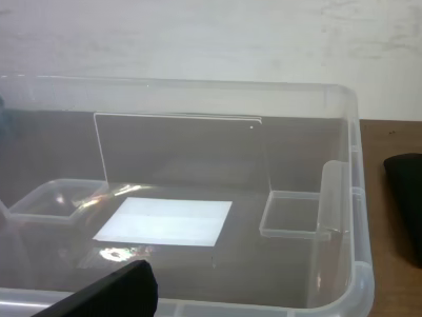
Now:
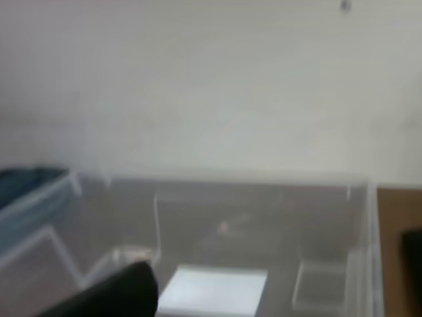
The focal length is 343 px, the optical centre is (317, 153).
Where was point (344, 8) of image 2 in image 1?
out of view
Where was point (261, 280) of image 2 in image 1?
[224, 209]
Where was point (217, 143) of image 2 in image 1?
[177, 71]
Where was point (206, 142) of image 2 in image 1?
[165, 70]
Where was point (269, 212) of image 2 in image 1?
[232, 130]
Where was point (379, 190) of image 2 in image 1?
[359, 123]
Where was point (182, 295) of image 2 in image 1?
[131, 224]
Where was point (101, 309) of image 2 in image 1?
on the gripper
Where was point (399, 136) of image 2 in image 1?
[382, 61]
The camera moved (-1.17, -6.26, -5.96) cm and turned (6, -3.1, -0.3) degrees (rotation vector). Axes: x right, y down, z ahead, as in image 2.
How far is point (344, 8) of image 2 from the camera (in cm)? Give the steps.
Match in image 1: out of view, so can't triangulate
Estimated depth ≈ 57.1 cm
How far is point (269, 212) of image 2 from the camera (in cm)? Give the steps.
Match in image 1: (232, 130)
Lens distortion: small
Without the rotation = (232, 130) rotated by (-6, 3.1, 0.3) degrees = (252, 166)
Shift in y = 166 − 212 = -46 px
Pixels from centre = 166 − 153 = 13 px
Depth = (focal length × move down − pixels from centre × move ahead) ÷ shift = (343 × (-6.26) − 13 × (-5.96)) ÷ (-46) = (-2147.18 − (-77.48)) ÷ (-46) = -2069.7 ÷ (-46) = 45.0 cm
